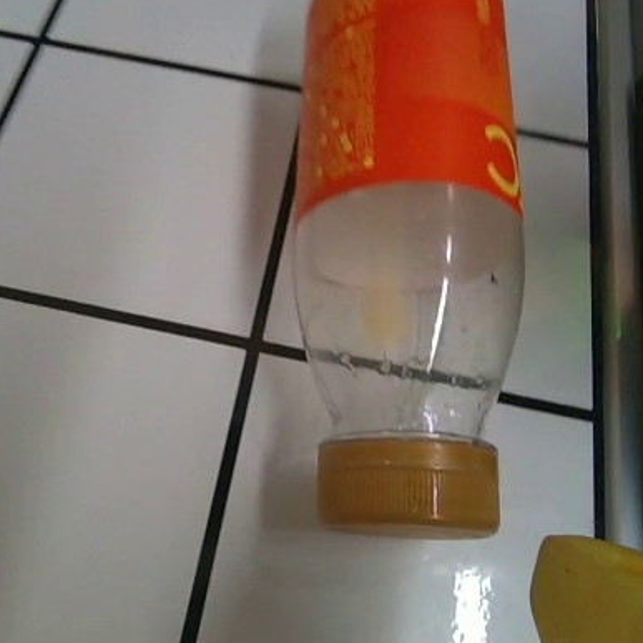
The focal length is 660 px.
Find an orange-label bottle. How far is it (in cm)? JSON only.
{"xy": [406, 45], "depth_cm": 16.1}
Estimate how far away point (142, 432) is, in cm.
17.7
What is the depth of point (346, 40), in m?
0.170
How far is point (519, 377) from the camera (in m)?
0.190
